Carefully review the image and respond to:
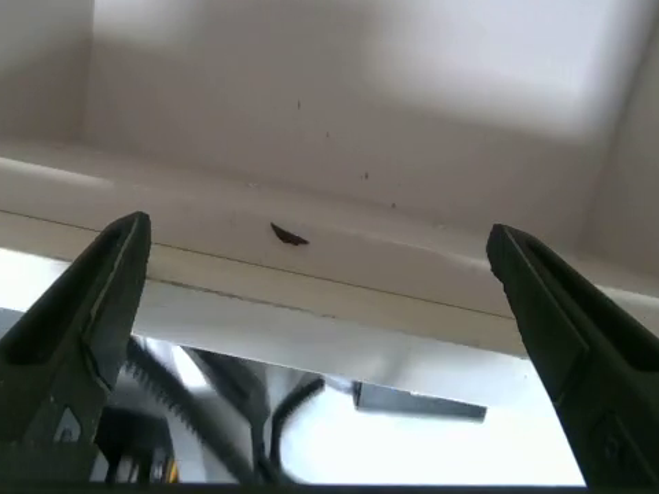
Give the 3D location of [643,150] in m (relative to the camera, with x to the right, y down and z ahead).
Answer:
(0.178, -0.055, 0.272)

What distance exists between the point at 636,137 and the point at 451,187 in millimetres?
106

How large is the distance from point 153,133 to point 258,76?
0.076m

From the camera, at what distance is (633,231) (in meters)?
0.262

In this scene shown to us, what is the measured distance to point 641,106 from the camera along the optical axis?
279mm

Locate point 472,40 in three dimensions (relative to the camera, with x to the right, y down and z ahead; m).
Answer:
(0.088, -0.128, 0.285)

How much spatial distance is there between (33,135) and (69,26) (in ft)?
0.233

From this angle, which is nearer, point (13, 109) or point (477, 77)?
point (13, 109)

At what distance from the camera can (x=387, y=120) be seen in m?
0.291

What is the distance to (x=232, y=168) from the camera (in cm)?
28.3

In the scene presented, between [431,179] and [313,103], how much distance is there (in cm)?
9.0

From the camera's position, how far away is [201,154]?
0.281m

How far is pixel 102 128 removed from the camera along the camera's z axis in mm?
272

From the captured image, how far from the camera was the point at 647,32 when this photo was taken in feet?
0.928

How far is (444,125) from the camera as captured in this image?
0.295 m

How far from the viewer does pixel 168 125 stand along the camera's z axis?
0.277 metres

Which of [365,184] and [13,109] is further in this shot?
[365,184]

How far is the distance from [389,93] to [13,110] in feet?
0.696

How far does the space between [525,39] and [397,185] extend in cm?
11.7

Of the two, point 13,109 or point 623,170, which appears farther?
point 623,170

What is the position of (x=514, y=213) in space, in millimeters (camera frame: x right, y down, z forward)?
(120, -22, 306)
